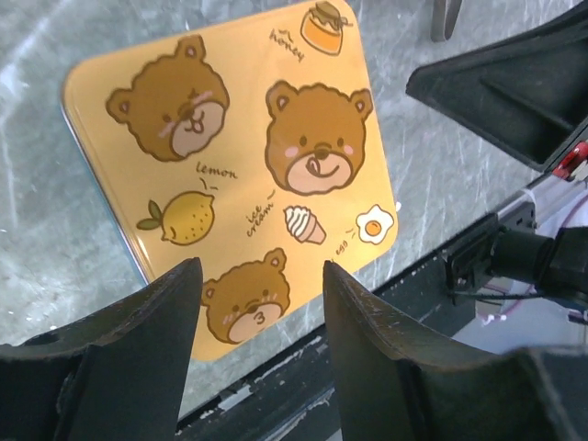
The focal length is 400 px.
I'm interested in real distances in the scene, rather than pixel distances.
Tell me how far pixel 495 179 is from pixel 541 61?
14.11 inches

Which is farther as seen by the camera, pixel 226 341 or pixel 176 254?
pixel 226 341

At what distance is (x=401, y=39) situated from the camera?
382 millimetres

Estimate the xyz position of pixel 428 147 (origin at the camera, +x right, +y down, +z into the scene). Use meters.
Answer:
(0.144, -0.078, 0.432)

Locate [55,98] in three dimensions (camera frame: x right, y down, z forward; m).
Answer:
(-0.140, -0.071, 0.225)

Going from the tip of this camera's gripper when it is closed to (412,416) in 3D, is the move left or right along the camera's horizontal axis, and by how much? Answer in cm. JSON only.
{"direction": "right", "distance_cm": 2.9}

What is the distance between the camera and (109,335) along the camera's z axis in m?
0.075

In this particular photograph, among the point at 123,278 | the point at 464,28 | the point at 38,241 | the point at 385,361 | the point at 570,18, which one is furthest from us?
the point at 464,28

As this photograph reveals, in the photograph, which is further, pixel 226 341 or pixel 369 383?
pixel 226 341

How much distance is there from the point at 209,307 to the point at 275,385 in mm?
163

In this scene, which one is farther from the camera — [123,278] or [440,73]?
[123,278]

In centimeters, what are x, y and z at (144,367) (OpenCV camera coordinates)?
(-3.3, 3.2, 8.5)

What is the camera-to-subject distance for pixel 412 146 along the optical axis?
41.5cm

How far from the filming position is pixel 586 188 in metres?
0.692

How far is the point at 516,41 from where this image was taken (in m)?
0.206

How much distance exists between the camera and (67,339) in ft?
0.236

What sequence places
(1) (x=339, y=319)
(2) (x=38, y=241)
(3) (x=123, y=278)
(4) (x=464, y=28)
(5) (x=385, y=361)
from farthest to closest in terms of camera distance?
1. (4) (x=464, y=28)
2. (3) (x=123, y=278)
3. (2) (x=38, y=241)
4. (1) (x=339, y=319)
5. (5) (x=385, y=361)

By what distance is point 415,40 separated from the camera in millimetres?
394

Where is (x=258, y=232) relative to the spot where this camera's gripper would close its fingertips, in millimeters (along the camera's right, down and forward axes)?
(-10, -11, 96)

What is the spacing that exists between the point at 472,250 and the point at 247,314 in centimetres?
35.2

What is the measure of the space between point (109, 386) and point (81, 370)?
1.2 cm

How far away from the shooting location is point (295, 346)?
0.369 meters

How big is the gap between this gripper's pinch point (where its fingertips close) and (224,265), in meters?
0.091

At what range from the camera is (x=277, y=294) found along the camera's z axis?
0.856 feet

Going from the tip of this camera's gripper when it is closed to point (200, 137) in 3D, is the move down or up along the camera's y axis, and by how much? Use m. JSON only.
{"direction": "up", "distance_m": 0.063}

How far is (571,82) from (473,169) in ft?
1.008

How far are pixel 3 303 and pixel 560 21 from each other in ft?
1.118
